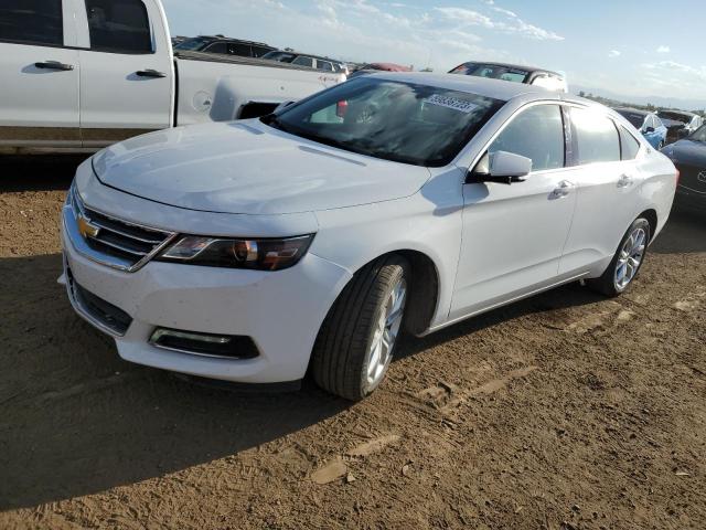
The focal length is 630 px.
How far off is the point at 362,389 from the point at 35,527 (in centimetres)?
148

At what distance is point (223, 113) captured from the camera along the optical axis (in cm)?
629

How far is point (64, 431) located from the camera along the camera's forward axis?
271 cm

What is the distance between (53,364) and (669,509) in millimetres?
3005

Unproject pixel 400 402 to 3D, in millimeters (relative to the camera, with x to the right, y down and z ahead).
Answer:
(253, 725, 3344)

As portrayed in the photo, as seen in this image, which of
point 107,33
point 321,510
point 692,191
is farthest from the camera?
point 692,191

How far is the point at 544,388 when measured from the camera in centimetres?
375

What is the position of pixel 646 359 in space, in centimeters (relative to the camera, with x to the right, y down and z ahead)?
(204, 65, 438)

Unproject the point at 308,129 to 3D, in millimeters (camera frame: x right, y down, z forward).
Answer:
(-279, -844, 3955)

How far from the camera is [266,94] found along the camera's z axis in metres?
6.46

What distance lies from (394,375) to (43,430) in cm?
180

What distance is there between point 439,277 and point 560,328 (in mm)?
1795

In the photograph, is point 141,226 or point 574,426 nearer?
point 141,226

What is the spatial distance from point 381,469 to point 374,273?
0.88m

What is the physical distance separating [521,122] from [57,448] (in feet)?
10.0

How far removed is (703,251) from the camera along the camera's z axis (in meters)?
7.87

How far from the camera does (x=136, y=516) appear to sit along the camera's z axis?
7.68ft

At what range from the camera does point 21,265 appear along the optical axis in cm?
423

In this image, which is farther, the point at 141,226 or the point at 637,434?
the point at 637,434

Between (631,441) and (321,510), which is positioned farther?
(631,441)

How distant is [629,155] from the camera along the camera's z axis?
498 cm

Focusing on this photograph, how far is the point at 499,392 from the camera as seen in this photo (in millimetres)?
3625

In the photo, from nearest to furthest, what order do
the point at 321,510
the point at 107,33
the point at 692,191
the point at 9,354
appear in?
1. the point at 321,510
2. the point at 9,354
3. the point at 107,33
4. the point at 692,191
